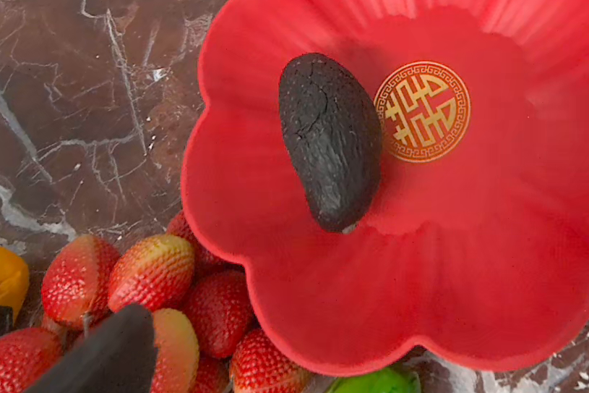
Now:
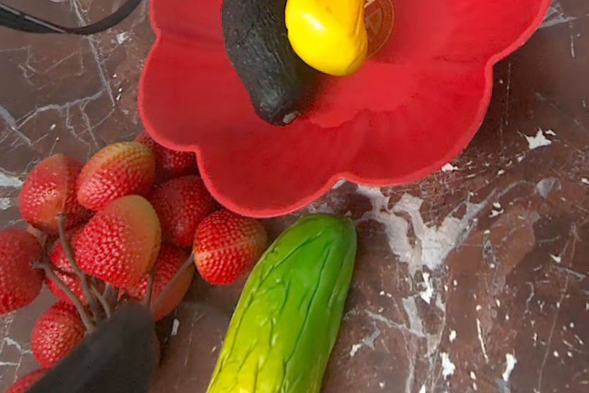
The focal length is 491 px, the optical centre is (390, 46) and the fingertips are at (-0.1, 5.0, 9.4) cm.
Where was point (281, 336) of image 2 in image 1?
out of view
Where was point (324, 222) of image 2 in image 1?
[388, 380]
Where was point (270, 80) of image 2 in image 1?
[333, 187]
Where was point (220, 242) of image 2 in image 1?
[265, 378]
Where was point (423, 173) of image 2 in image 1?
[517, 358]
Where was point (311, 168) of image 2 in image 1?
[377, 314]
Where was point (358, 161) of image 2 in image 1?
[436, 320]
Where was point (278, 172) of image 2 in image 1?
[338, 309]
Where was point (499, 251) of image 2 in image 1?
out of view
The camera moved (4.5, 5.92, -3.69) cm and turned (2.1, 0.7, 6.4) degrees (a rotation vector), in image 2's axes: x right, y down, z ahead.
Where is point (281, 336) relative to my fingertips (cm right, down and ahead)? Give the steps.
In image 1: out of view, so can't triangulate
Depth ~ 21.7 cm
Right of the camera ~ -4.8 cm
Down from the camera ~ 12.0 cm
From the fingertips = (right, down, depth) - fingertips = (-4.8, 12.0, 21.7) - (-0.1, 5.0, 9.4) = (-4.7, 7.0, 12.3) cm
Between the fingers? no
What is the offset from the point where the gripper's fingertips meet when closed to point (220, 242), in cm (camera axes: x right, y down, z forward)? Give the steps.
In image 1: (265, 378)
Lens distortion: small
With the camera's turn undone = (265, 378) rotated by (-2.1, -0.7, -6.4) degrees = (295, 419)
Shift in y = 419 - 242 = 177 px
Pixels from centre = 419 - 46 = 373 px
Depth = (focal length * move down - pixels from centre * move ahead) / shift = (491 * 5.92 - 373 * (-3.69)) / 177 = (2906.72 - (-1376.37)) / 177 = 4283.09 / 177 = 24.2 cm
Right of the camera ~ -8.4 cm
Down from the camera ~ 9.0 cm
From the fingertips = (right, down, depth) - fingertips = (-8.4, 9.0, 24.2) - (-0.1, 5.0, 9.4) = (-8.3, 4.0, 14.8) cm
Between the fingers? no
